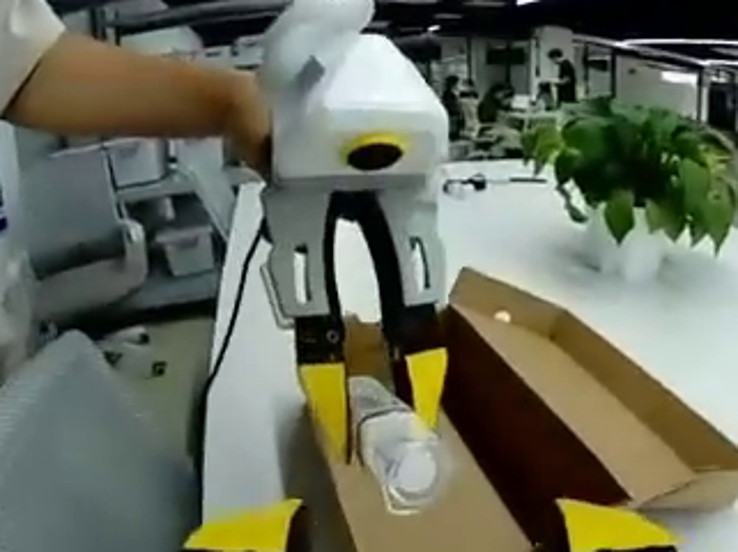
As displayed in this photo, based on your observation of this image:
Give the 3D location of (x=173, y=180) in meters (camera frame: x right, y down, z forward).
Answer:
(-0.979, -0.475, 2.250)

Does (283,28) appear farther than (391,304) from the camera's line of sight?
No

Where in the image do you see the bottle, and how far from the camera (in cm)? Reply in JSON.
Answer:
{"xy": [396, 442], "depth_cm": 17.3}

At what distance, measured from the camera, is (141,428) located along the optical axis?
355 millimetres

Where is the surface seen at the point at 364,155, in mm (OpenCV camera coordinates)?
(-2, -47, 187)

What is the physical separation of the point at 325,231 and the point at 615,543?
18.1cm

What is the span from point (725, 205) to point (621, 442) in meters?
0.50

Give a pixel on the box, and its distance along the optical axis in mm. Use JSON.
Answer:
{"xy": [483, 465], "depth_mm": 370}

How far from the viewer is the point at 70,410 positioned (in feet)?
0.93

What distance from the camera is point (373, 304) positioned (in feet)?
2.26

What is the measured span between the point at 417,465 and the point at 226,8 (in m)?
3.68

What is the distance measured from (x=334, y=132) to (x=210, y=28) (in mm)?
4340

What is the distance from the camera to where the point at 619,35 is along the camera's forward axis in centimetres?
509.3

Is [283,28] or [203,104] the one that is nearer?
[283,28]

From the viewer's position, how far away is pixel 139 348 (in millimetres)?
2047

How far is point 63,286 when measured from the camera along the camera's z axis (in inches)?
70.36

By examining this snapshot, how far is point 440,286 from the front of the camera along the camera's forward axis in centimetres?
23.3

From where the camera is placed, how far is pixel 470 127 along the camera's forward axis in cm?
588.3

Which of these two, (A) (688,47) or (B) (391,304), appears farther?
(A) (688,47)

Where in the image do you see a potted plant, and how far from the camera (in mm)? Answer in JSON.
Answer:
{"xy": [644, 175], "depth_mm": 605}
